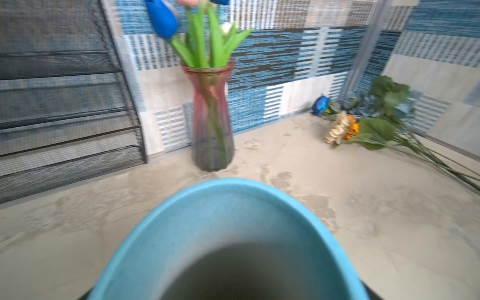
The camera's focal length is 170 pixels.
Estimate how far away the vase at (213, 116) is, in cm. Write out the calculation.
True size ≈ 20.8 cm
Endpoints: (209, 68), (219, 169)
Size in pixels = √((219 − 209)² + (169 − 68)²) = 101 px
Depth = focal length × true size / size in pixels = 170 × 20.8 / 101 = 35.0 cm
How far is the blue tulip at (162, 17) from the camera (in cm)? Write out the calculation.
True size ≈ 3.0 cm
Endpoints: (150, 22), (173, 13)
Size in pixels = √((173 − 150)² + (22 − 13)²) = 25 px
Depth = focal length × true size / size in pixels = 170 × 3.0 / 25 = 20.4 cm
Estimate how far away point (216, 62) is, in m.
0.29
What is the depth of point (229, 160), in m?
0.40
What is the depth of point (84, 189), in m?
0.35
